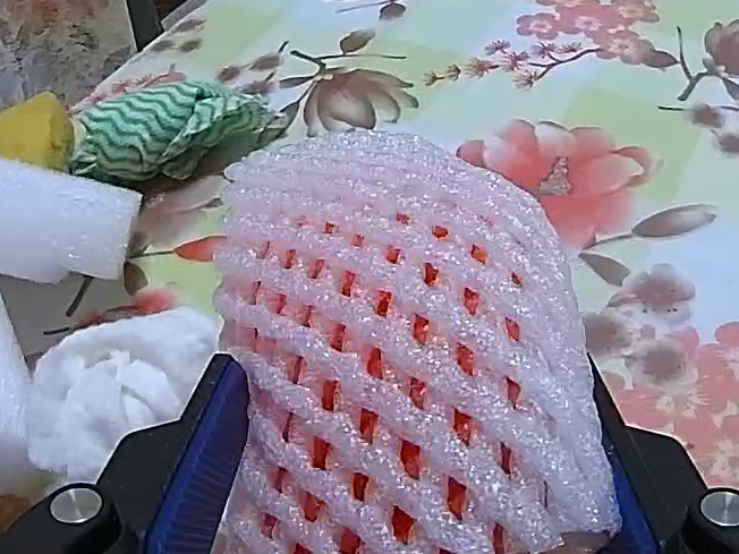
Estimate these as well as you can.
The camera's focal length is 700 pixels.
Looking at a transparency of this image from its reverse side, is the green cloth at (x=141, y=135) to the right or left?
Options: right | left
right
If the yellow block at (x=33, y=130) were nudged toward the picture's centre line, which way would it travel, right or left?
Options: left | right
right
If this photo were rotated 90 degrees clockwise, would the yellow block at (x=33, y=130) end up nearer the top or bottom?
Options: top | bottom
top
